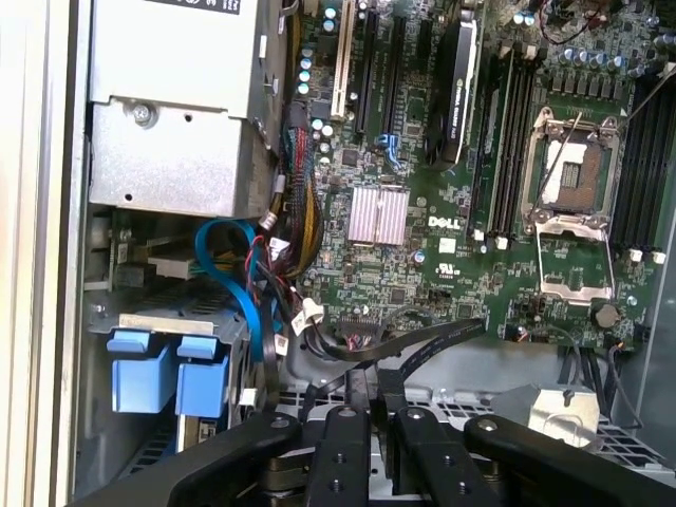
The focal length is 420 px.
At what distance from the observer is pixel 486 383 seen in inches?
14.52

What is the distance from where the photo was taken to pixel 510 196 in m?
0.331

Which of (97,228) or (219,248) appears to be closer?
(97,228)

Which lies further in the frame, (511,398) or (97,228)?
(511,398)

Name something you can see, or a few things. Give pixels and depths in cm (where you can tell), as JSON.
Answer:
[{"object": "blue flat wire", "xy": [248, 300]}, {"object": "grey cage", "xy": [157, 323], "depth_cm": 19.5}]

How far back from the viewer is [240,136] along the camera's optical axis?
0.595 ft

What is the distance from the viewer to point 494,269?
0.344m

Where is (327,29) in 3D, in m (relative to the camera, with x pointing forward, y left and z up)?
(0.306, 0.008, 0.169)

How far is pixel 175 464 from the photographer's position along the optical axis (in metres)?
0.093

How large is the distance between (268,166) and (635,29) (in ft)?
1.024

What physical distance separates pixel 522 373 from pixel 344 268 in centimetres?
18.8

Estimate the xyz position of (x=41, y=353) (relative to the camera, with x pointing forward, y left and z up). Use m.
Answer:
(0.180, 0.129, -0.041)

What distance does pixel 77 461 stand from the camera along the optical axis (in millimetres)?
199

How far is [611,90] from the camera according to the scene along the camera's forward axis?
332 mm

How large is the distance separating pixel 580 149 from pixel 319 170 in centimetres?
21.1

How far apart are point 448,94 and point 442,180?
3.30 inches

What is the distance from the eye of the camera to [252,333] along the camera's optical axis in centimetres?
24.1

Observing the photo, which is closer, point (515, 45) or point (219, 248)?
point (219, 248)
